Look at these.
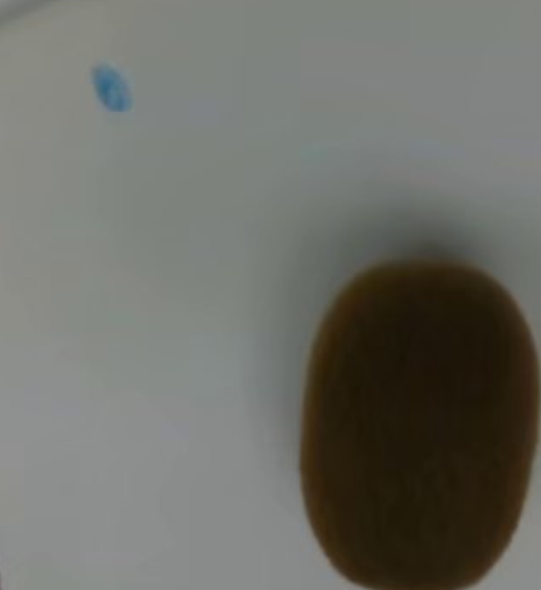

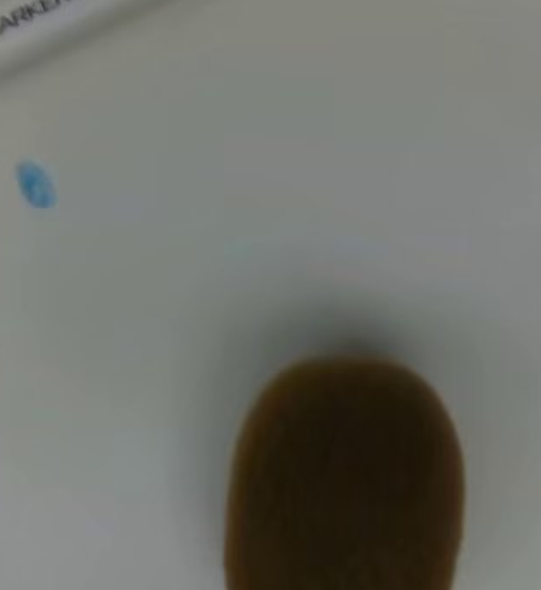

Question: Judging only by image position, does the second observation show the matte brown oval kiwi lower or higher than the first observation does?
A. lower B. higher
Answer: A.

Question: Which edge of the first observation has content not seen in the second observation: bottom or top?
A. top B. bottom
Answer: B.

